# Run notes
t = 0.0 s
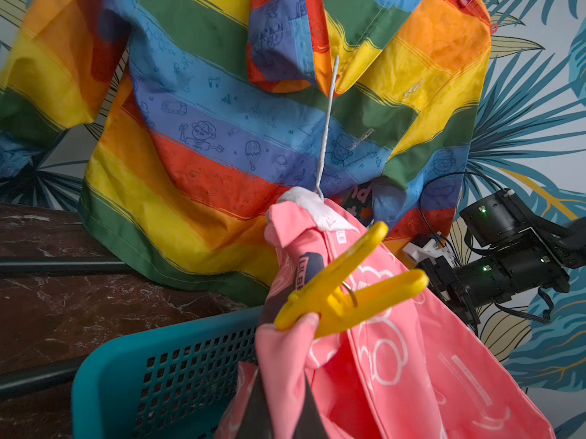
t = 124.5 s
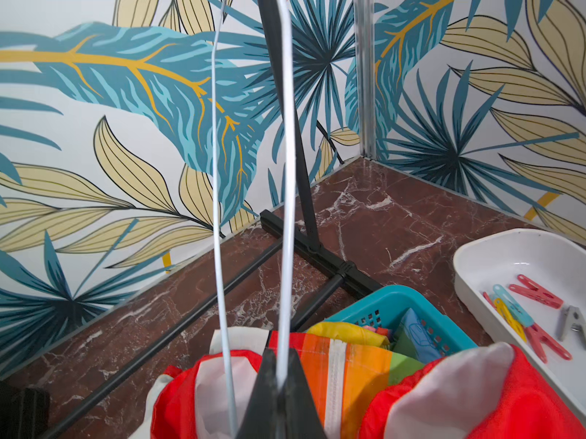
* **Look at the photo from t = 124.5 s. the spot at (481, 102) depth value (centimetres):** 51.9
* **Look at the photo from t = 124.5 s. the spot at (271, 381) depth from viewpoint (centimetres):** 7.6
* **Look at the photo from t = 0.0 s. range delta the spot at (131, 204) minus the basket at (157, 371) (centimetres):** 14.1
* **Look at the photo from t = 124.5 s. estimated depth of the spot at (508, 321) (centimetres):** 36.4
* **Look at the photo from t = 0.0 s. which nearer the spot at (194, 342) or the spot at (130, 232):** spot at (194, 342)
